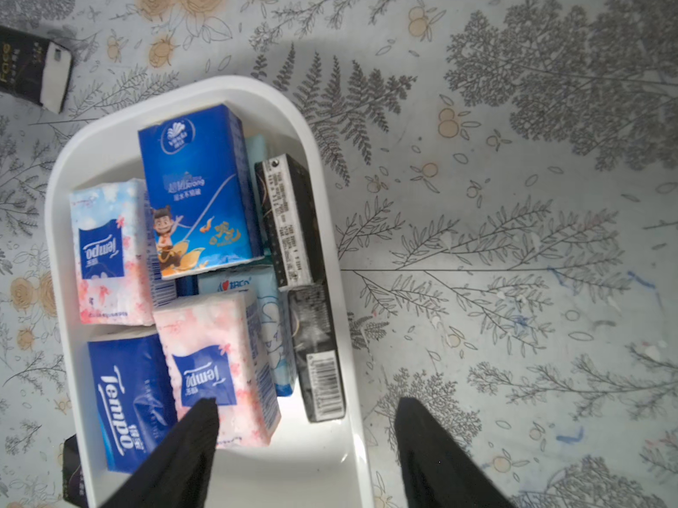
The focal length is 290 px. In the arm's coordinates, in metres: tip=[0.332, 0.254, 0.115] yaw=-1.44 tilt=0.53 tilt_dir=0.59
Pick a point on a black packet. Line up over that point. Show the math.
Black packet: pixel (28, 65)
Spot straight below the gripper: (330, 368)
Gap right in the image ≈ -0.238 m
Gap up in the image ≈ 0.181 m
Image right, in the arm's axes = (cos(yaw), sin(yaw)) = (cos(-1.44), sin(-1.44)) = (0.130, -0.991)
Image up, in the arm's axes = (-sin(yaw), cos(yaw)) = (0.991, 0.130)
Move = gap right × image right + gap up × image up = -0.238 × (0.130, -0.991) + 0.181 × (0.991, 0.130) = (0.148, 0.259) m
New position = tip + move = (0.332, 0.254) + (0.148, 0.259) = (0.480, 0.513) m
Distance to move = √(0.148² + 0.259²) = 0.298 m
Lined up before the move (within 0.02 m)? 0.298 ≥ 0.02, so no
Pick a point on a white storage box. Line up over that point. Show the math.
White storage box: pixel (312, 467)
Spot straight below the gripper: (330, 368)
Gap right in the image ≈ -0.024 m
Gap up in the image ≈ -0.090 m
Image right, in the arm's axes = (cos(yaw), sin(yaw)) = (cos(-1.44), sin(-1.44)) = (0.130, -0.991)
Image up, in the arm's axes = (-sin(yaw), cos(yaw)) = (0.991, 0.130)
Move = gap right × image right + gap up × image up = -0.024 × (0.130, -0.991) + (-0.090) × (0.991, 0.130) = (-0.092, 0.012) m
New position = tip + move = (0.332, 0.254) + (-0.092, 0.012) = (0.240, 0.266) m
Distance to move = √((-0.092)² + 0.012²) = 0.093 m
Lined up before the move (within 0.02 m)? 0.093 ≥ 0.02, so no
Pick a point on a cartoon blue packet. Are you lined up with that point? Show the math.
Cartoon blue packet: pixel (193, 148)
Spot straight below the gripper: (330, 368)
Gap right in the image ≈ -0.068 m
Gap up in the image ≈ 0.097 m
Image right, in the arm's axes = (cos(yaw), sin(yaw)) = (cos(-1.44), sin(-1.44)) = (0.130, -0.991)
Image up, in the arm's axes = (-sin(yaw), cos(yaw)) = (0.991, 0.130)
Move = gap right × image right + gap up × image up = -0.068 × (0.130, -0.991) + 0.097 × (0.991, 0.130) = (0.087, 0.080) m
New position = tip + move = (0.332, 0.254) + (0.087, 0.080) = (0.419, 0.334) m
Distance to move = √(0.087² + 0.080²) = 0.118 m
Lined up (within 0.02 m)? 0.118 ≥ 0.02, so no
